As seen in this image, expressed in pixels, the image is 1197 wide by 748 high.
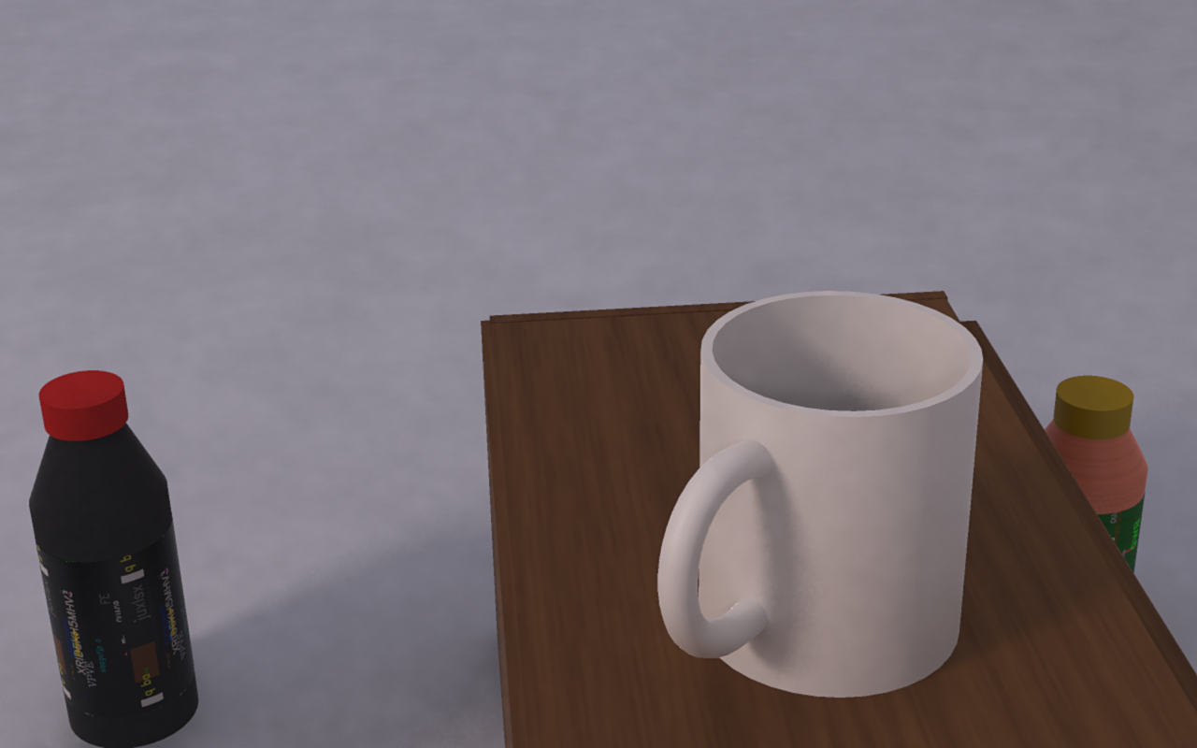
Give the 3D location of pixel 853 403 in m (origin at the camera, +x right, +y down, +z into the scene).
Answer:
(0.074, 0.009, 0.538)

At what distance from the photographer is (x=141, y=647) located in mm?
698

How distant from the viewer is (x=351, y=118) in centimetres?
135.1

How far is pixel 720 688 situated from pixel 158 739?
0.300 meters

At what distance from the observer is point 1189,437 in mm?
915

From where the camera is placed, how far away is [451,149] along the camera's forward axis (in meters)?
1.291

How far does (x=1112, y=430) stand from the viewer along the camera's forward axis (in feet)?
2.399

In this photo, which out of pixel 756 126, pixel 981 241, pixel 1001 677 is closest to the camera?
pixel 1001 677

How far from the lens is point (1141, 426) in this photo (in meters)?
0.925

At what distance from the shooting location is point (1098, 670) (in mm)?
508

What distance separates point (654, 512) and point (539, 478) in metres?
0.043

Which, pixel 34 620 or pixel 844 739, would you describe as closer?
pixel 844 739

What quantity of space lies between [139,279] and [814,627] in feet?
2.325

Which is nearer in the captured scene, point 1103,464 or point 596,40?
point 1103,464

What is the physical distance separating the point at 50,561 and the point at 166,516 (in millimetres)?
44

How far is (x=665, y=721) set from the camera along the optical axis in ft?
1.614

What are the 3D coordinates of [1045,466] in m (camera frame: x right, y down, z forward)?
(0.146, 0.030, 0.606)
